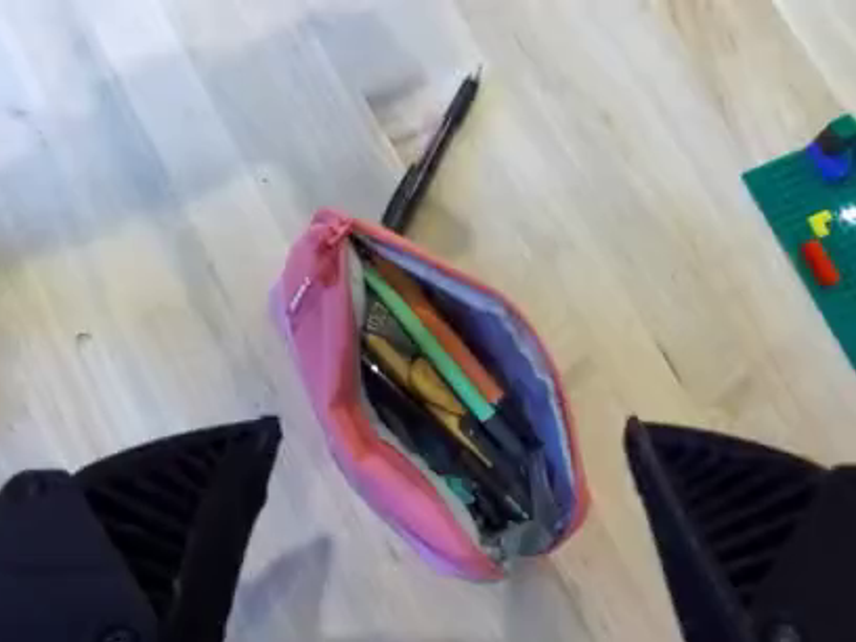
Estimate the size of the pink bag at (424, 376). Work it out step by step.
Real size ~ 21.2 cm
Edge pixels: (330, 210), (526, 555)
Size in pixels = sqrt((526 - 330)**2 + (555 - 210)**2) = 397 px
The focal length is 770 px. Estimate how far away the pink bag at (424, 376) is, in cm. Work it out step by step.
Depth = focal length * real size / size in pixels = 770 * 21.2 / 397 = 41.1 cm
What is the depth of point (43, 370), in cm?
43.6
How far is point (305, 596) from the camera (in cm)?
42.6
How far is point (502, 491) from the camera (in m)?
0.421
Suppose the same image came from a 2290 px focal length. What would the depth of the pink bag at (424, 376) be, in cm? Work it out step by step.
Depth = focal length * real size / size in pixels = 2290 * 21.2 / 397 = 122.3 cm
